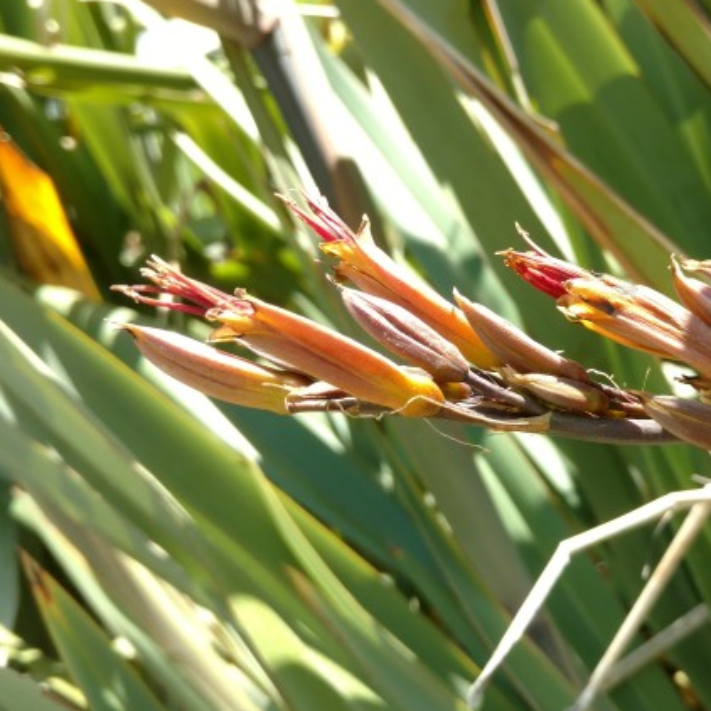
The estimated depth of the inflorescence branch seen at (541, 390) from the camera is 10.7 in.
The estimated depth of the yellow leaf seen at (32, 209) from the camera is 24.2 in.
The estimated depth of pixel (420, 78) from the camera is 18.7 in.
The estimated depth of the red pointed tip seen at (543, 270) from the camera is 11.4 in.
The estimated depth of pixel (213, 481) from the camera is 15.9 in.
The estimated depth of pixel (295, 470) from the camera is 21.7 in.
